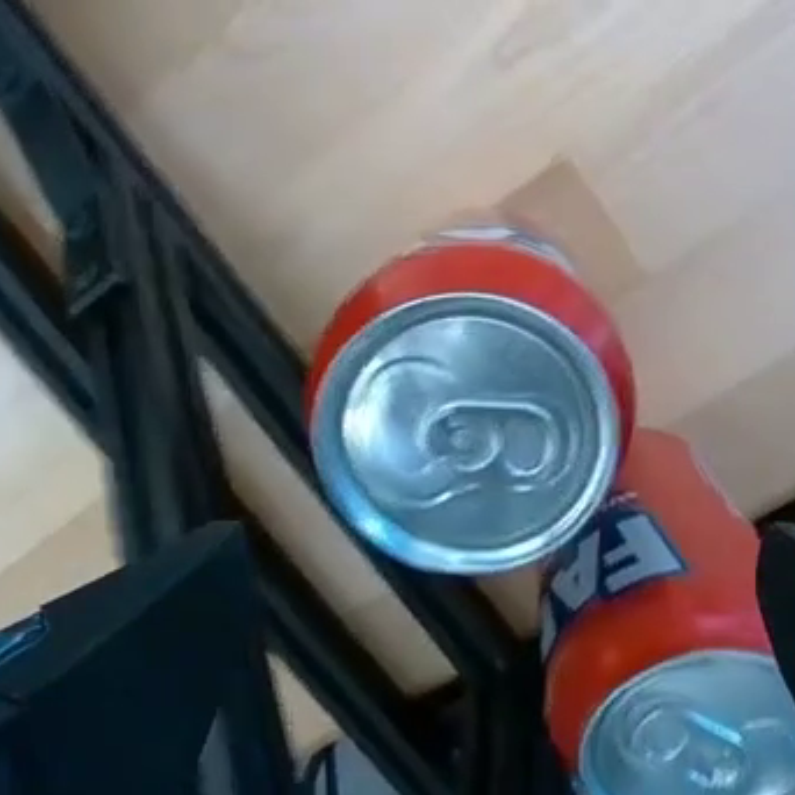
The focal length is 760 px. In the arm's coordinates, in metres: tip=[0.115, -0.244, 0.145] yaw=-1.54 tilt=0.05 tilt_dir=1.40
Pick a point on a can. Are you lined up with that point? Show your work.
Can: at (473, 380)
Spot straight below the gripper: (472, 476)
Gap right in the picture ≈ 0.000 m
Gap up in the picture ≈ 0.018 m
Picture right, in the arm's axes = (cos(yaw), sin(yaw)) = (cos(-1.54), sin(-1.54)) = (0.031, -1.000)
Picture up, in the arm's axes = (-sin(yaw), cos(yaw)) = (1.000, 0.031)
Move = gap right × picture right + gap up × picture up = 0.000 × (0.031, -1.000) + 0.018 × (1.000, 0.031) = (0.018, 0.001) m
New position = tip + move = (0.115, -0.244) + (0.018, 0.001) = (0.133, -0.243) m
Distance to move = √(0.018² + 0.001²) = 0.018 m
Lined up (within 0.02 m)? 0.018 < 0.02, so yes
